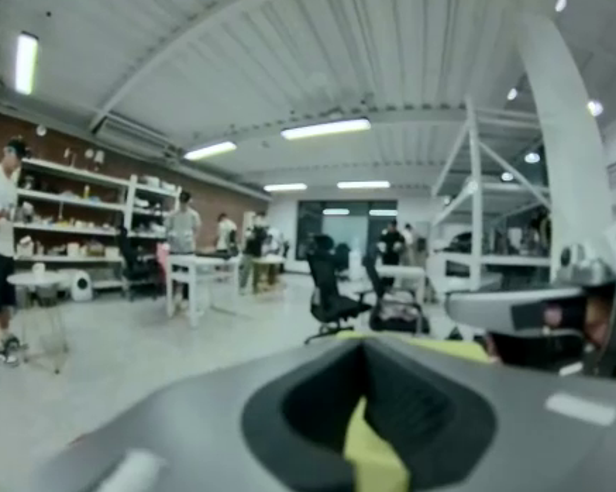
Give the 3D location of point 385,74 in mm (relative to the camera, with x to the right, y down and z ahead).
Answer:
(735, -1851, 1760)

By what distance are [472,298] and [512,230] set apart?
6.786 meters

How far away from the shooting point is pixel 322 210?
5372mm

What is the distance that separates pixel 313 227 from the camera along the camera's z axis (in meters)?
5.447

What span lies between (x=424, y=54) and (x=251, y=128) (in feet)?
9.284

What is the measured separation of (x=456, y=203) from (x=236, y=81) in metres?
2.745

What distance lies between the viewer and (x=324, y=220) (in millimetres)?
5387

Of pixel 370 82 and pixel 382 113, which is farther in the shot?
pixel 382 113

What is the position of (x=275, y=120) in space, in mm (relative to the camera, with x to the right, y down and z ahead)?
(-571, -1922, 3049)

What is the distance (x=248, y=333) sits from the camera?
2382mm

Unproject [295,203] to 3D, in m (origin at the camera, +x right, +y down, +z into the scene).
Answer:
(-0.358, -1.131, 5.723)

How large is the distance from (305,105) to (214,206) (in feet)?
11.472

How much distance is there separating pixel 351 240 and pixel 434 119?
3.488 meters

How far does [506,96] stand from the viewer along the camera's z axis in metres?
1.425

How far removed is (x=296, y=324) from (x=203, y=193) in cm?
385.4

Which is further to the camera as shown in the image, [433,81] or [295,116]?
[295,116]

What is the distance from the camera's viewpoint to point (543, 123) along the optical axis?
60.4 centimetres

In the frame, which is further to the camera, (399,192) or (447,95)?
(399,192)

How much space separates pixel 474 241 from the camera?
886mm

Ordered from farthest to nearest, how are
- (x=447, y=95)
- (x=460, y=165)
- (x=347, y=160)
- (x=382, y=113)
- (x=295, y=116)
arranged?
(x=347, y=160) > (x=295, y=116) > (x=382, y=113) > (x=447, y=95) > (x=460, y=165)

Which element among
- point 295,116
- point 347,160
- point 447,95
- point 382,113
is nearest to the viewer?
point 447,95

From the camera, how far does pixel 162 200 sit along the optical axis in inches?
155.55

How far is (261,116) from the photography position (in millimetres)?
2942
